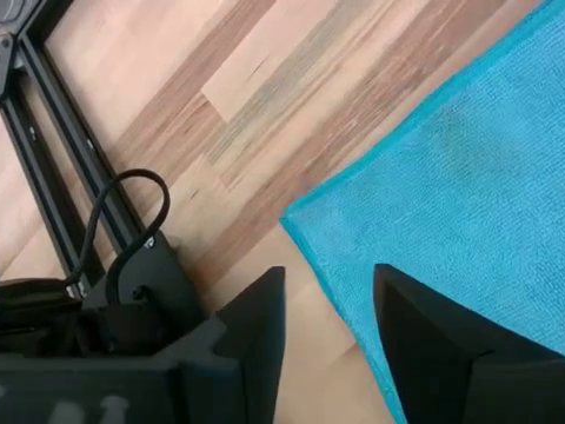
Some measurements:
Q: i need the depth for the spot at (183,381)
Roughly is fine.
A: 0.04 m.
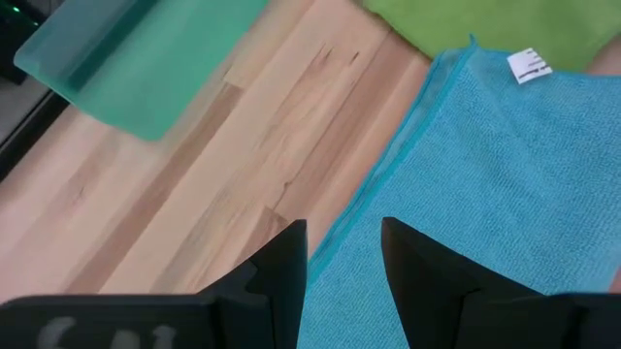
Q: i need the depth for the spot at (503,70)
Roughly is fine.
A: 0.23 m.
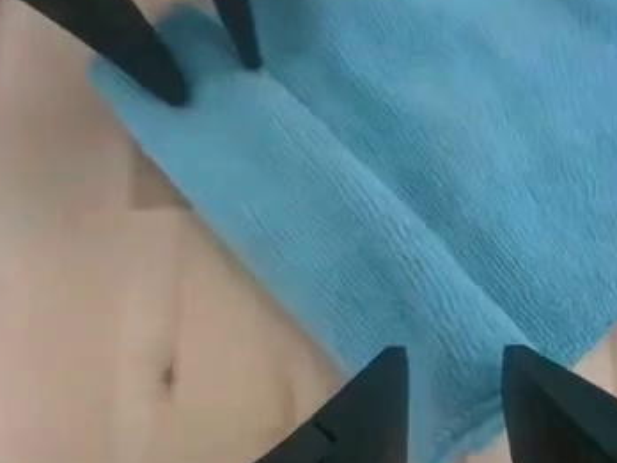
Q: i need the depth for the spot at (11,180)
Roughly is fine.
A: 0.19 m.
